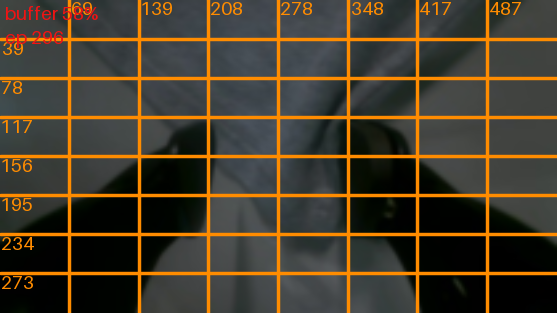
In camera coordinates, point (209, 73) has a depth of 16.8 cm.
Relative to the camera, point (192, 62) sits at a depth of 17.2 cm.
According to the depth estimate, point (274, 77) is 15.5 cm from the camera.
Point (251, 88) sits 16.0 cm from the camera.
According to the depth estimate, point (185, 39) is 17.3 cm from the camera.
